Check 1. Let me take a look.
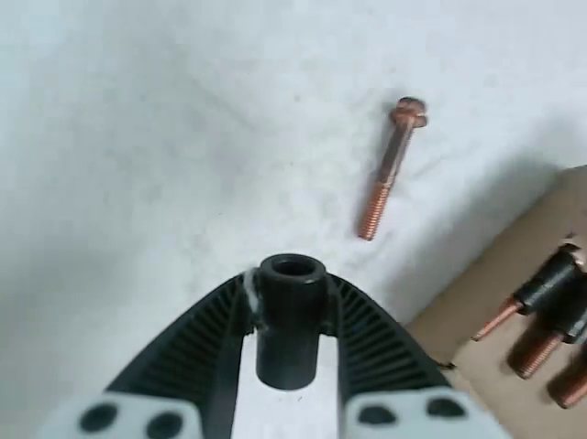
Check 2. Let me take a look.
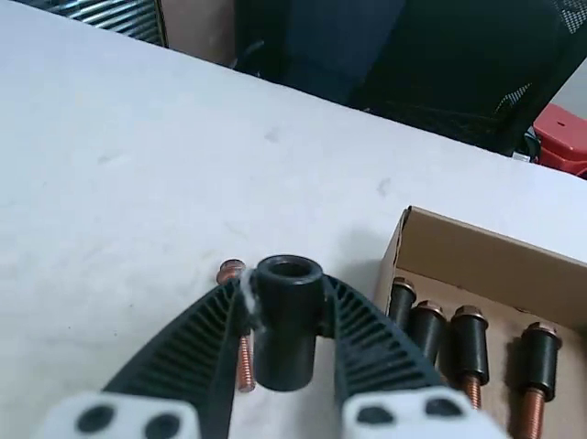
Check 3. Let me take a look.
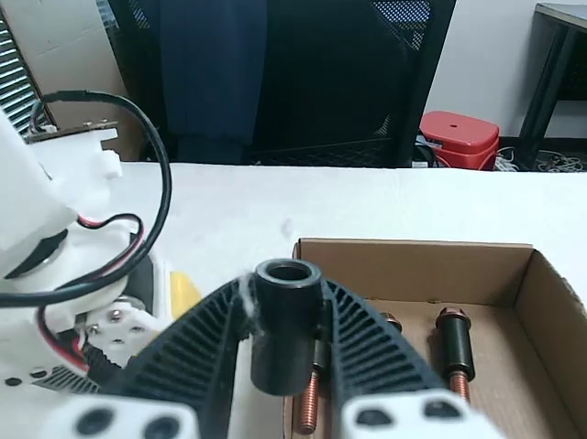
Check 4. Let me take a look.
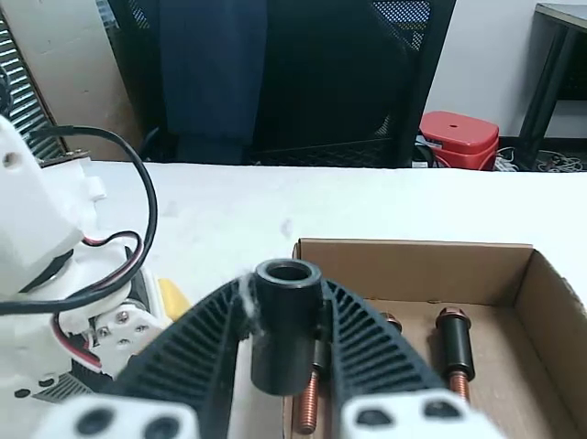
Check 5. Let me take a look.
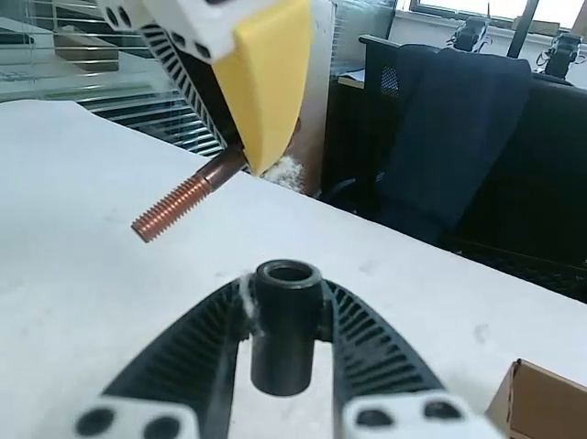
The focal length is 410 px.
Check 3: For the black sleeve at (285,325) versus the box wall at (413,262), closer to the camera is the black sleeve.
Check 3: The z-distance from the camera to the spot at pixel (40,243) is 13 cm.
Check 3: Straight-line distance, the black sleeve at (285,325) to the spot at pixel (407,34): 48 cm.
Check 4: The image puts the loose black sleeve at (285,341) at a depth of 12 cm.
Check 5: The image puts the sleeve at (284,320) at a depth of 12 cm.
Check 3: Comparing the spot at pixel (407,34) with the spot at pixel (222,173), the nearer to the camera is the spot at pixel (222,173).
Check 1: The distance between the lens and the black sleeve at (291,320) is 12 cm.
